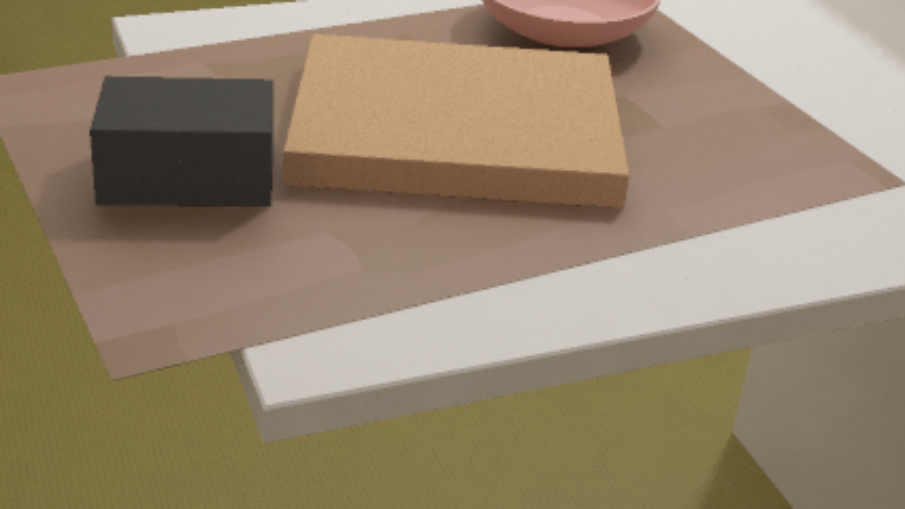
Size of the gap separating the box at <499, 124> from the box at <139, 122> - 0.3 inches
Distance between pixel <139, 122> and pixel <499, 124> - 10.6 inches
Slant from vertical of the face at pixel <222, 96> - 90 deg
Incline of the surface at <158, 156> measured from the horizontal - 90 deg
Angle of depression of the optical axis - 34 deg
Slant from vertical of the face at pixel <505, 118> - 90 deg
